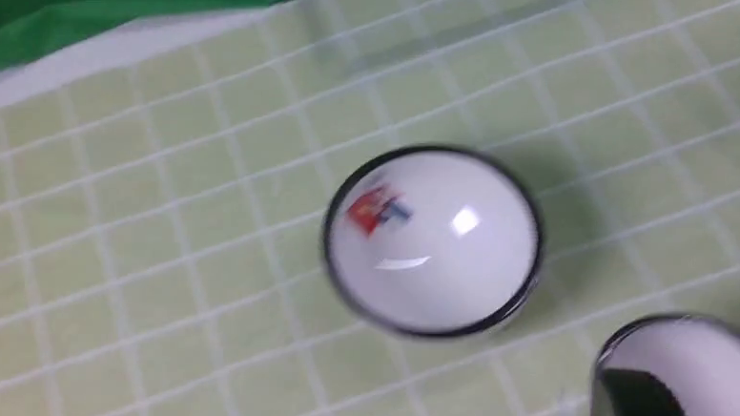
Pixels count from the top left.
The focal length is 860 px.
which one is more distant pixel (583, 408) or pixel (527, 42) -> pixel (527, 42)
Compare pixel (212, 36) with pixel (589, 281): which one is closer to the camera? -> pixel (589, 281)
Estimate the camera's range to pixel (34, 261). I need it in cm. -> 51.8 centimetres
Based on this photo, what's the distance between pixel (435, 395) and pixel (34, 261), in cm? -> 25.3 centimetres
Checking: how far is pixel (496, 260) from my camera right now, in cm? -> 44.5 centimetres
How far are pixel (589, 281) and pixel (527, 42) from each other, in cm? -> 16.2 centimetres
is pixel (435, 395) closer than 90 centimetres to the camera -> yep
